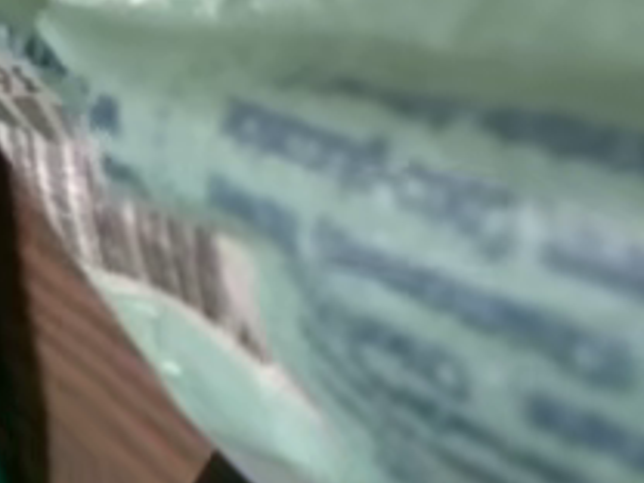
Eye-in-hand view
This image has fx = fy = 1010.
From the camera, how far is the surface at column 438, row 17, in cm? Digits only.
6.5

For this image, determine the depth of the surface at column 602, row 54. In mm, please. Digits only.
59

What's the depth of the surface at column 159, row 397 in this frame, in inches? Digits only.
4.8

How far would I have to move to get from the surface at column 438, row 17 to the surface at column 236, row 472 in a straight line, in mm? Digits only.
43

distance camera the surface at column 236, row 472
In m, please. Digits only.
0.087

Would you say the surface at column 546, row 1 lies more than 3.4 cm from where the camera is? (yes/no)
Yes

